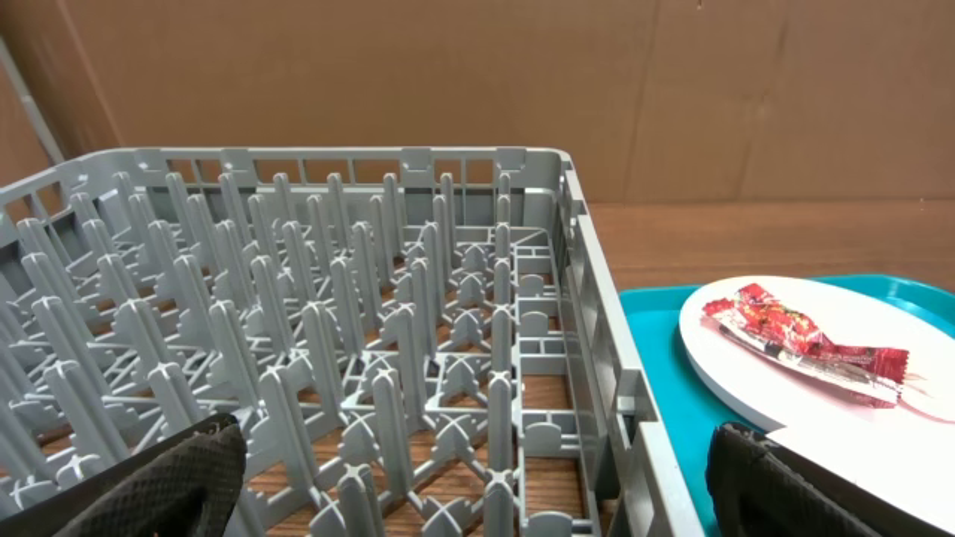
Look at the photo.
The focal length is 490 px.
Input: Because of the red wrapper at (767, 327), which side of the frame is the safe lane, right or left?
Output: Left
Input: Were the red wrapper at (767, 327) dragged directly away from the gripper, would it drift right or left in this view?
Output: Right
